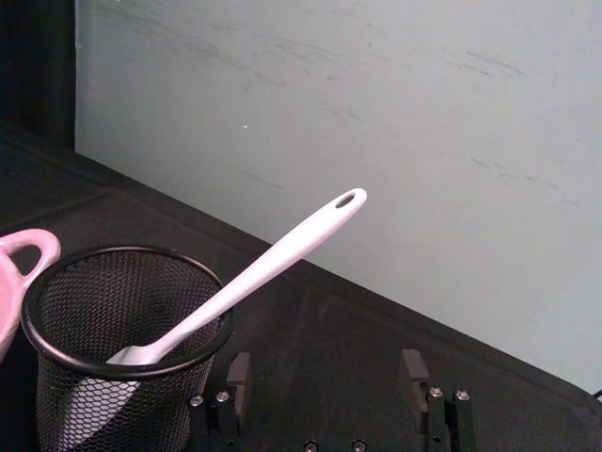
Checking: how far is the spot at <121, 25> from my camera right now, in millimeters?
The camera is 743 mm from the spot at <121, 25>.
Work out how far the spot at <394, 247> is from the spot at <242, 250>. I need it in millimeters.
They're about 403 mm apart.
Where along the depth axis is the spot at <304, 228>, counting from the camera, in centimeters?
17.9 cm.
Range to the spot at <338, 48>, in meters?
Somewhere near 0.632 m.
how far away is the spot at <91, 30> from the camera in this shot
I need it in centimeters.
Depth: 76.9 cm.
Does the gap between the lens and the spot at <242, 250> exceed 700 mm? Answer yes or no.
No.
